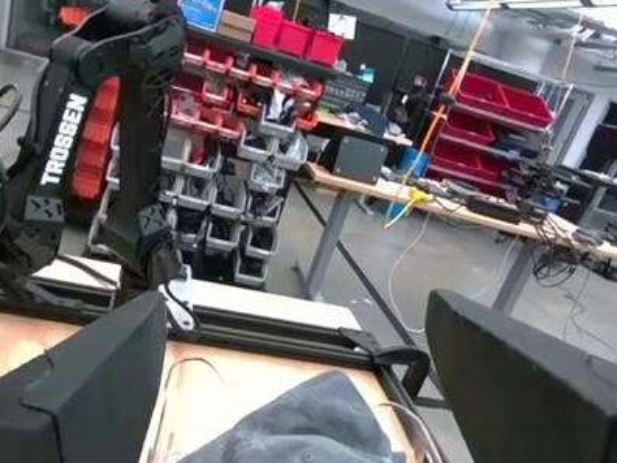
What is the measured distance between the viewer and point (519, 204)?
9.370 feet

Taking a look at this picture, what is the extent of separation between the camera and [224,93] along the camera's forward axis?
2158 millimetres

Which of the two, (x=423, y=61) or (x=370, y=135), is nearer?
(x=370, y=135)

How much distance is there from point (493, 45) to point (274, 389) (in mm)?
5483

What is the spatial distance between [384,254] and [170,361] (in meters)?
3.302

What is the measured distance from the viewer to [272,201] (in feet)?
7.707

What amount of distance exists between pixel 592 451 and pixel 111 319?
0.237ft

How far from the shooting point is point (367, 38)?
15.521ft

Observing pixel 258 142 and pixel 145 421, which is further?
pixel 258 142

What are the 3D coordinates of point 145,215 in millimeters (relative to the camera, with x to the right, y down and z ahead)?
(-197, -20, 584)

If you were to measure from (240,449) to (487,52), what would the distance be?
5.652m

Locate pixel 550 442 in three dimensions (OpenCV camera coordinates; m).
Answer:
(0.033, 0.029, 0.073)

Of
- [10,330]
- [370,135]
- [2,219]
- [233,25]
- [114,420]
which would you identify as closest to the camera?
[114,420]

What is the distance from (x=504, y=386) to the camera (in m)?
0.083

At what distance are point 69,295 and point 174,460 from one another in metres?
0.287

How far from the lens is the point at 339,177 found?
2359mm

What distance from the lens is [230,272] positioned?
240.7 centimetres

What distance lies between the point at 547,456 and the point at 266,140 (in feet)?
7.249

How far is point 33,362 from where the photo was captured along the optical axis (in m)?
0.068

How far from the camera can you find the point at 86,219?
8.256 ft

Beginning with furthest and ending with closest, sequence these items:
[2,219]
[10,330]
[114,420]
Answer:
[10,330] → [2,219] → [114,420]

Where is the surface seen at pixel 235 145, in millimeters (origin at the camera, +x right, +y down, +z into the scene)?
(-333, -388, 2224)

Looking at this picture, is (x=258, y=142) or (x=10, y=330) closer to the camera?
(x=10, y=330)
